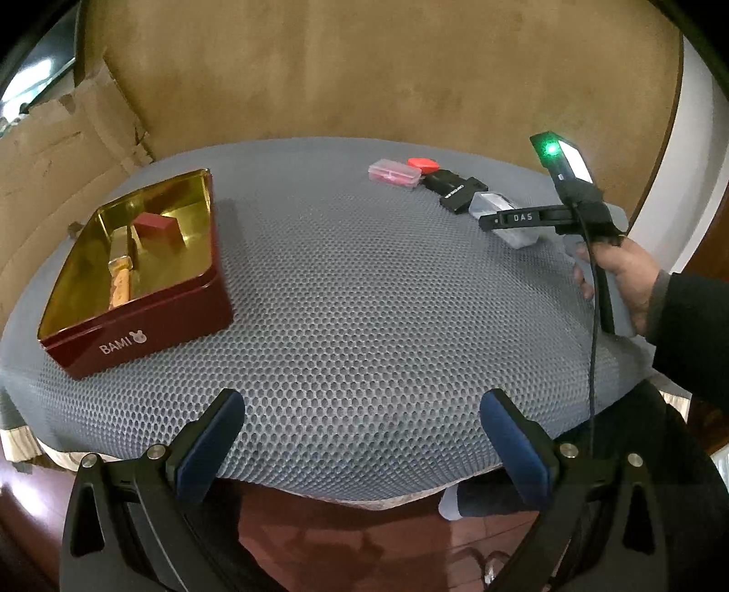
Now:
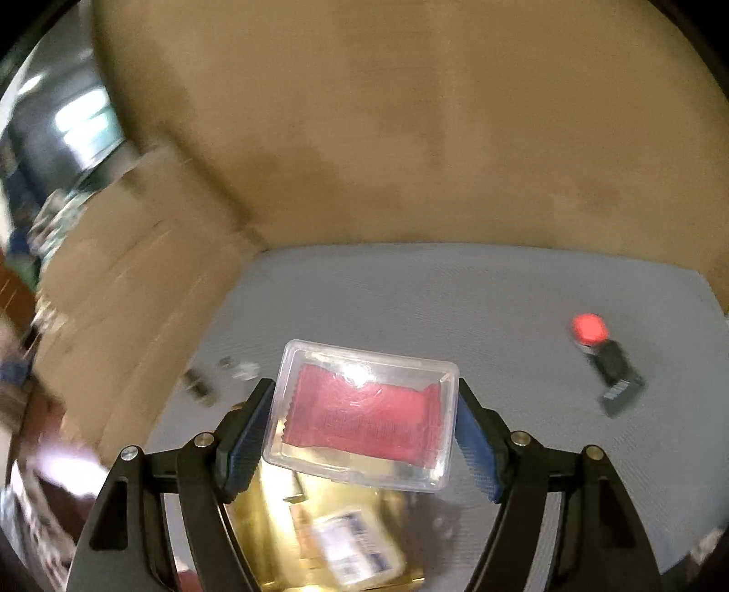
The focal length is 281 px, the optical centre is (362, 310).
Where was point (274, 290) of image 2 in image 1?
[155, 175]
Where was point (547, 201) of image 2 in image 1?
[390, 99]
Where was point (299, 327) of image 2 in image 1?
hidden
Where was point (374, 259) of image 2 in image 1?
[240, 150]
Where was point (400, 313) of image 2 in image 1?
[251, 167]
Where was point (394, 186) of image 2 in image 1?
[263, 91]
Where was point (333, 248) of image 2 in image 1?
[209, 150]
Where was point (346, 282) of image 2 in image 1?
[213, 161]
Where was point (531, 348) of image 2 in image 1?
[367, 177]
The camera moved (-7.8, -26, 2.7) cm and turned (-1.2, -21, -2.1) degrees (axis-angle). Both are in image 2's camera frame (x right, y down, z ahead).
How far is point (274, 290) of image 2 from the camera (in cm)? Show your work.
In image 1: (155, 175)
Lens distortion: too large to triangulate
Estimated depth ≈ 49.7 cm
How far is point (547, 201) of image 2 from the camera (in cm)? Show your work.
In image 1: (390, 99)
Lens distortion: too large to triangulate
Estimated depth ≈ 37.5 cm
